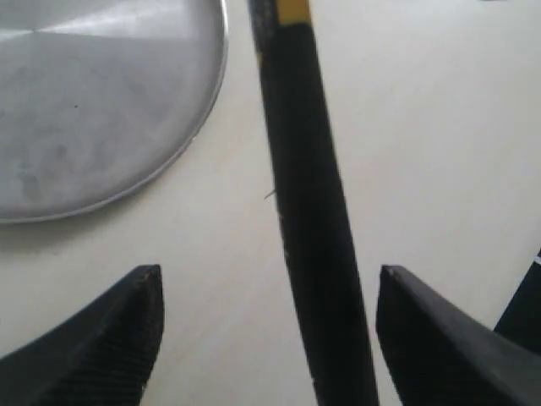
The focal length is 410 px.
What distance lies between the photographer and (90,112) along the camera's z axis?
0.293m

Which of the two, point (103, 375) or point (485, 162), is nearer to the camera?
point (103, 375)

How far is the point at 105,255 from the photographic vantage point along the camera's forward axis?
0.942 ft

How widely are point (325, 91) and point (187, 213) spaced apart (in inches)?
5.70

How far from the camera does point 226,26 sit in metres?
0.312

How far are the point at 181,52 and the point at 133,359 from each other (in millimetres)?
255

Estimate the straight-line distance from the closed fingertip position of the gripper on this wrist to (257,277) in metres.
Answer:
0.192

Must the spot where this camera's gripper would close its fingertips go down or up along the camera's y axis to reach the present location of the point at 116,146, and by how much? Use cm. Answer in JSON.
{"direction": "up", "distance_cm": 5.8}

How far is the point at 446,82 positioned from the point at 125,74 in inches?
10.28

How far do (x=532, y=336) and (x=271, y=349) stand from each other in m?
0.217

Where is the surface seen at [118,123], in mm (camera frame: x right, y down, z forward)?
(-106, -43, 296)

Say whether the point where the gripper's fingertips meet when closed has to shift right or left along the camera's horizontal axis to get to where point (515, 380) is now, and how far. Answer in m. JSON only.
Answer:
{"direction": "right", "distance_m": 0.037}

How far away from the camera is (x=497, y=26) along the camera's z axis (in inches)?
14.75

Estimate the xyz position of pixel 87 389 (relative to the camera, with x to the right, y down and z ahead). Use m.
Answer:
(-0.032, 0.036, 0.073)

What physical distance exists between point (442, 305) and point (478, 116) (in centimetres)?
31.6

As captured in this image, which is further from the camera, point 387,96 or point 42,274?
point 387,96

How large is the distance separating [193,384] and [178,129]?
7.06 inches

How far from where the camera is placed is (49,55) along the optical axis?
0.290 meters

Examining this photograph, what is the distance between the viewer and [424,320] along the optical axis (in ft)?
0.294

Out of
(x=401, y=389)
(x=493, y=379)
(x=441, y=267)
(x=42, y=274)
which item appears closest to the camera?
(x=493, y=379)

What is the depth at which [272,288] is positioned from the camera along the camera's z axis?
310mm

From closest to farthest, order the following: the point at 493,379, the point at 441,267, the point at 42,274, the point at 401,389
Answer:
1. the point at 493,379
2. the point at 401,389
3. the point at 42,274
4. the point at 441,267

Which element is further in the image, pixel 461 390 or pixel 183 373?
pixel 183 373

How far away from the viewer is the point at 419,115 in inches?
13.77

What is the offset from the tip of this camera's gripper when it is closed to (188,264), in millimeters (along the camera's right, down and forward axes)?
(-59, 25, 179)

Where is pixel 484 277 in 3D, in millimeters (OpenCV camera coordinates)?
(178, 77, 347)

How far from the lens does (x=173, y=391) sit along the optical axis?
0.943 feet
